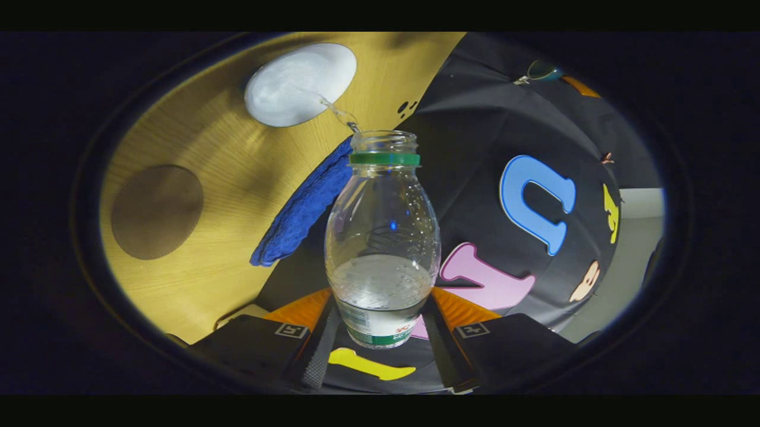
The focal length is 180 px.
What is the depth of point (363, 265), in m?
0.09
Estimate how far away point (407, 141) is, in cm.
8.4
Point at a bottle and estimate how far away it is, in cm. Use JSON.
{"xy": [381, 236], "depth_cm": 8.7}
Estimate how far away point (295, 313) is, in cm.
9.1
